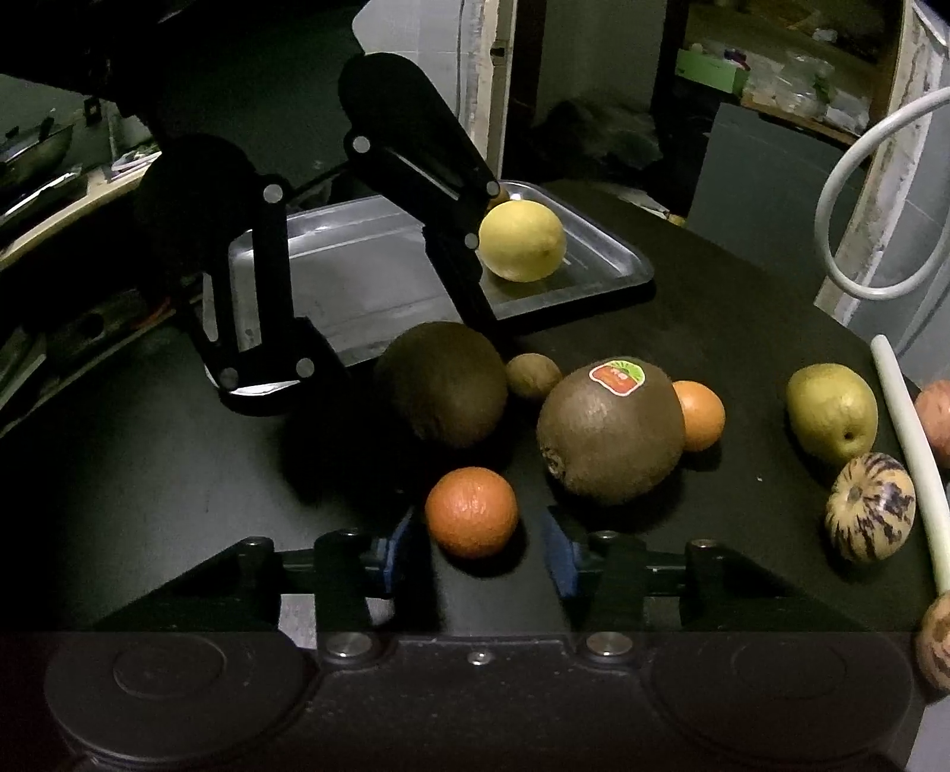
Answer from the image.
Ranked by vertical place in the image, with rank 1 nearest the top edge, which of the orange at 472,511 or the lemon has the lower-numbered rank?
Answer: the lemon
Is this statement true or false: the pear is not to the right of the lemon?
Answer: false
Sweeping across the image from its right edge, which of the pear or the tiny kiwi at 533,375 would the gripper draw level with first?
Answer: the pear
